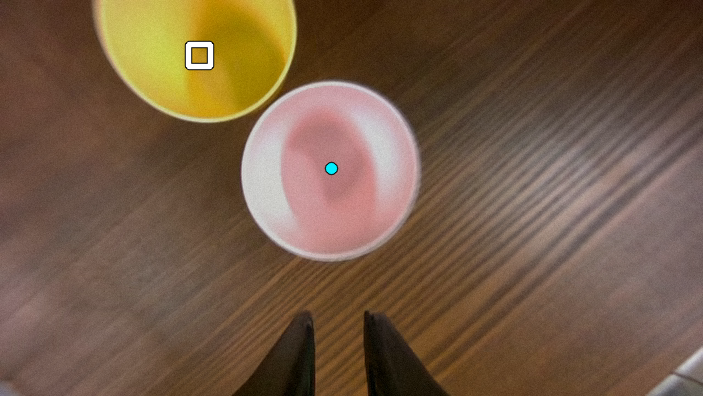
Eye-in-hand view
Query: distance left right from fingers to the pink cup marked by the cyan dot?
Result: Roughly 0.012 meters to the left.
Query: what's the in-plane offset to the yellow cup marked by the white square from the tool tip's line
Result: Correction is 0.092 meters to the left and 0.060 meters up.
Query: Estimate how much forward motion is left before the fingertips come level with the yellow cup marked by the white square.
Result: That'd be 0.159 meters.
